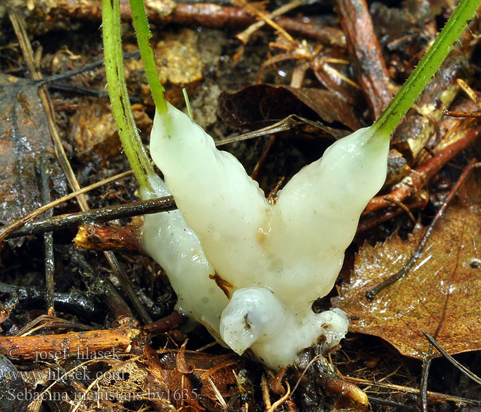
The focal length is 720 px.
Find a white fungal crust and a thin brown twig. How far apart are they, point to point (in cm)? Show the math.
White fungal crust: pixel (262, 236), depth ≈ 10.9 cm
Thin brown twig: pixel (66, 162), depth ≈ 13.4 cm
Offset in the image plane ≈ 3.8 cm
Depth offset = 13.4 - 10.9 = 2.5 cm
Total distance = √(offset in the image plane² + depth offset²) = √(3.8² + 2.5²) = 4.5 cm
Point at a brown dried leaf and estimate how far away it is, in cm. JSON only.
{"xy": [284, 106], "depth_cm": 13.5}
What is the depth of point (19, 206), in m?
0.126
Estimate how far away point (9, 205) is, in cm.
12.6
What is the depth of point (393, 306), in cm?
12.2
